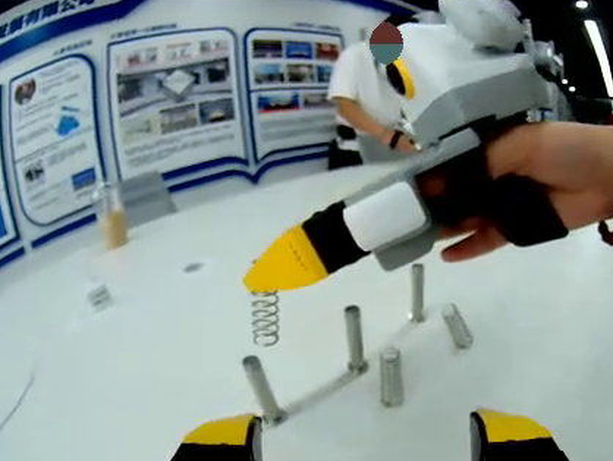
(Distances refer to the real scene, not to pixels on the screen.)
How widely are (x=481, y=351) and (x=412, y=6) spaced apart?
13.063 ft

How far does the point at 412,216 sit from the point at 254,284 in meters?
0.08

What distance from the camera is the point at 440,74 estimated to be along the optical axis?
0.11 m

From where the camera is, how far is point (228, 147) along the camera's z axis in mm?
2222

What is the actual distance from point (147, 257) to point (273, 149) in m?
1.96

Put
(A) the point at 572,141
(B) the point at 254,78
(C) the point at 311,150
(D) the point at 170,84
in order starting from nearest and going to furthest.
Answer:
1. (A) the point at 572,141
2. (D) the point at 170,84
3. (B) the point at 254,78
4. (C) the point at 311,150

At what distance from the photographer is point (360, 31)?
259.2 cm

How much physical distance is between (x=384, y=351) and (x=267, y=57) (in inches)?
98.11

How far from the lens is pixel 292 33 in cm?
224.7

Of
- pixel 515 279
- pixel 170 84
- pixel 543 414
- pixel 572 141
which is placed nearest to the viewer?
pixel 572 141

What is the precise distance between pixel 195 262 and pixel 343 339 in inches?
13.74

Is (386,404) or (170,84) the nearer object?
(386,404)

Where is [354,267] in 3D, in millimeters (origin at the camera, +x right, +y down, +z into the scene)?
(64, 50, 413)

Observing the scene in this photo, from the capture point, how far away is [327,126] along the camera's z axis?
104.93 inches

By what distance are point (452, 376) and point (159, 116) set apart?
2220 mm

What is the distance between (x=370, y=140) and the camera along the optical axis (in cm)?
148.5

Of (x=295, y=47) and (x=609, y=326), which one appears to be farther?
(x=295, y=47)

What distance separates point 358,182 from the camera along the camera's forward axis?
1.00 m

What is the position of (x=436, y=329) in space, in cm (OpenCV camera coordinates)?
(11.9, 9.1, 26.0)

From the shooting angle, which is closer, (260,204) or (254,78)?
(260,204)

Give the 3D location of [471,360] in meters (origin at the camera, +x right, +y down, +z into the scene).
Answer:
(0.132, 0.104, 0.211)

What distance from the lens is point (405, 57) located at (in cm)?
12.8

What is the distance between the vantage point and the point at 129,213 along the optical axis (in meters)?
1.55
